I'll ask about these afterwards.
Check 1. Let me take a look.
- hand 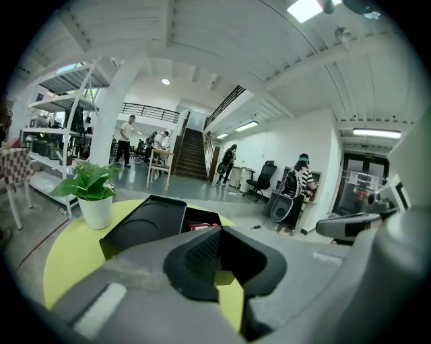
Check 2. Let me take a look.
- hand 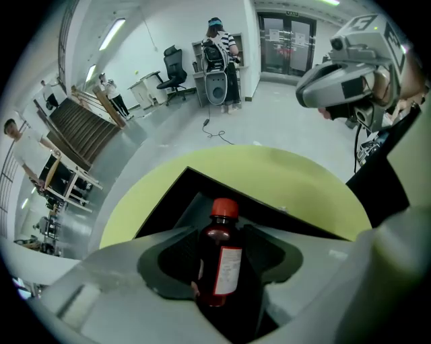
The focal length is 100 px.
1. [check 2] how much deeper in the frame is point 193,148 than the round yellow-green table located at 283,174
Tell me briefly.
About 1.1 m.
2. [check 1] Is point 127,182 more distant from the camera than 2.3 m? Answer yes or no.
no
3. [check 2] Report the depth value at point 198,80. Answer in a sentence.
It's roughly 1.4 m from the lens.
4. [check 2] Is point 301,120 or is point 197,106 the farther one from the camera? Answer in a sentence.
Point 197,106 is the farther one.
